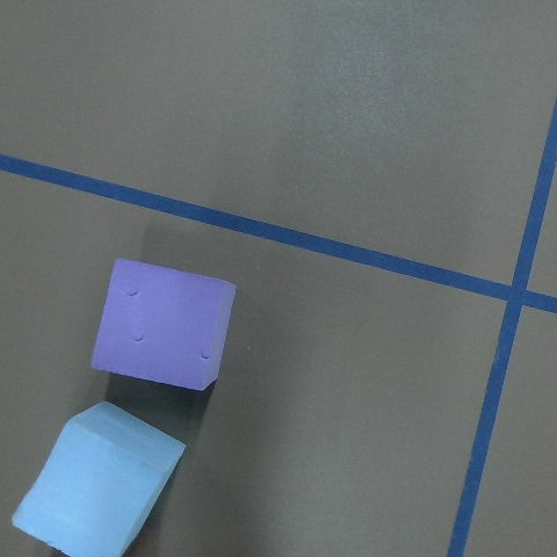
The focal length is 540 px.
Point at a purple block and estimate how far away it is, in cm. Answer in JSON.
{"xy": [165, 316], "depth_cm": 28.7}
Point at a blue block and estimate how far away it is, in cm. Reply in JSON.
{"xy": [111, 463], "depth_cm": 27.8}
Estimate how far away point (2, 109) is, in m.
0.352
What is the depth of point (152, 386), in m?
0.343
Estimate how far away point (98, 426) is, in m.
0.293
